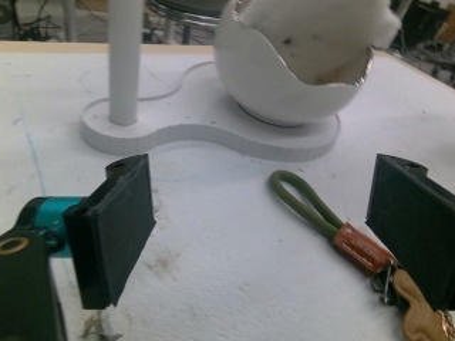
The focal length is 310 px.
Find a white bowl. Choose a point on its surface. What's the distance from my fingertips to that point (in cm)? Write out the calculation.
Where the fingertips would meet: at (259, 191), depth ~ 11.4 cm
White bowl: at (286, 103), depth ~ 24.3 cm
Ahead = object depth - fingertip depth = 24.3 - 11.4 = 12.9 cm
Right of the fingertips ~ 3.2 cm
Down from the fingertips ~ -6.1 cm
Straight-line distance = sqrt(ahead**2 + right**2 + down**2) = sqrt(12.9**2 + 3.2**2 + (-6.1)**2) = 14.6 cm
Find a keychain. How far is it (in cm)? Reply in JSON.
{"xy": [428, 324], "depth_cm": 16.5}
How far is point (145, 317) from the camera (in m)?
0.145
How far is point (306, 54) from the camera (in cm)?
27.1
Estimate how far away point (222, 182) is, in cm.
22.9
